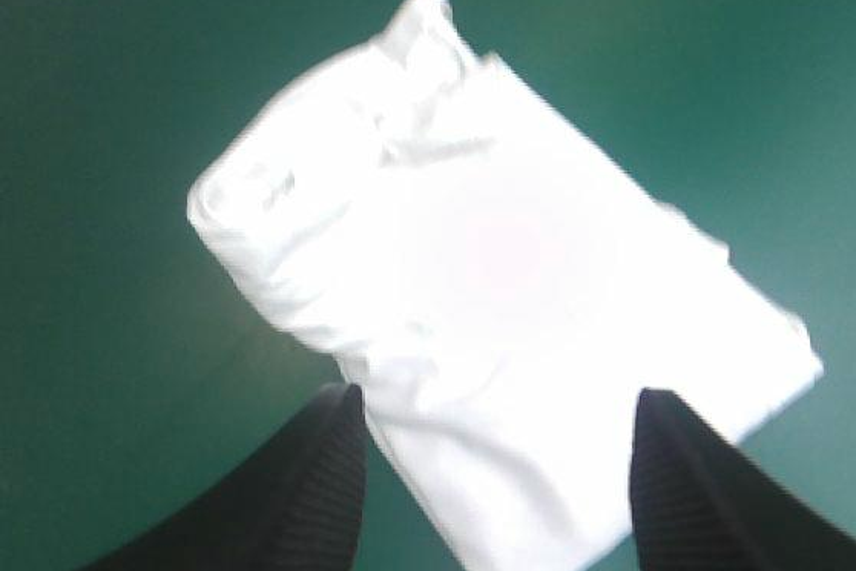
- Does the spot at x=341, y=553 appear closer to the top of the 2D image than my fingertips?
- No.
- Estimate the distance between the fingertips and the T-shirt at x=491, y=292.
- Something like 23.4 centimetres.
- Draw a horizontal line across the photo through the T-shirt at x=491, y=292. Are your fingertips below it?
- Yes.
